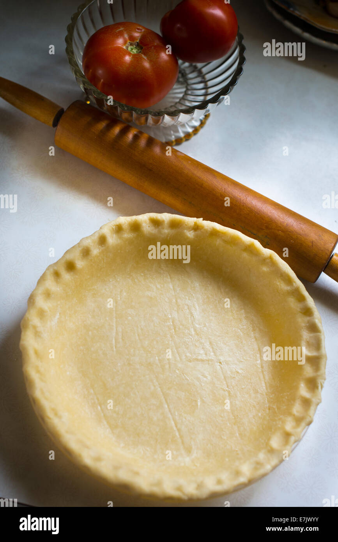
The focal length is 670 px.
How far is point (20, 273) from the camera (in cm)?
60.9
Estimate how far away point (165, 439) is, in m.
0.53
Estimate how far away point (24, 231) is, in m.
0.62
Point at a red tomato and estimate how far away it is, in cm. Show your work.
Pixel: (130, 64)
Opposite edges: (87, 43), (173, 85)
Apparent span = √((173 − 87)² + (85 − 43)²) = 96 px
True span ≈ 8.7 cm
Depth = focal length × true span / apparent span = 670 × 8.7 / 96 = 60.7 cm
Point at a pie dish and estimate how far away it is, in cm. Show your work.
Pixel: (172, 356)
Opposite edges: (26, 313), (319, 402)
Apparent span = √((319 − 26)² + (402 − 313)²) = 306 px
True span ≈ 25.3 cm
Depth = focal length × true span / apparent span = 670 × 25.3 / 306 = 55.4 cm
